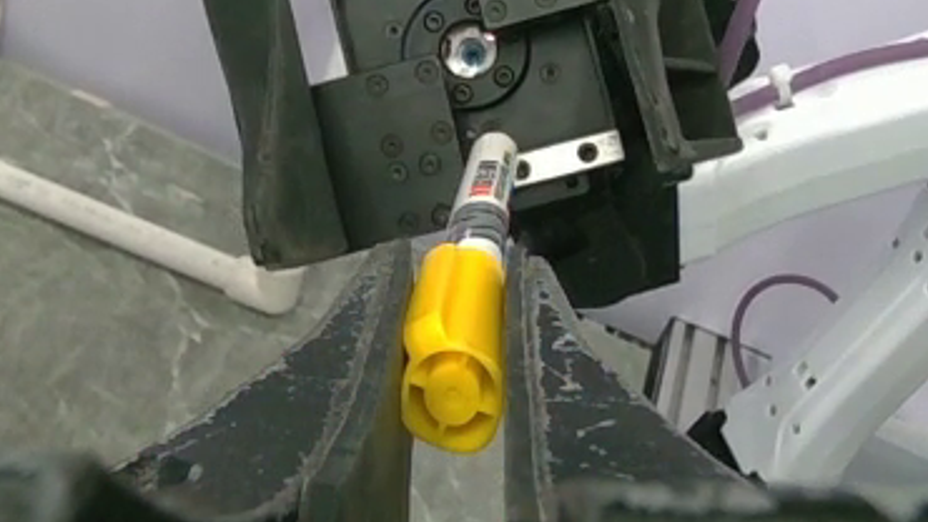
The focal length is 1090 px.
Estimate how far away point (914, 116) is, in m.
0.44
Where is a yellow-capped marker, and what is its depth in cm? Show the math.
Location: (452, 309)
Edge pixels: (414, 289), (499, 293)
Size in pixels = sqrt((499 - 414)^2 + (293 - 289)^2) = 85 px
True size ≈ 1.0 cm
Depth = focal length * true size / size in pixels = 1090 * 1.0 / 85 = 12.8 cm
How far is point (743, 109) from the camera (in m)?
0.45
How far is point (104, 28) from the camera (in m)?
0.97
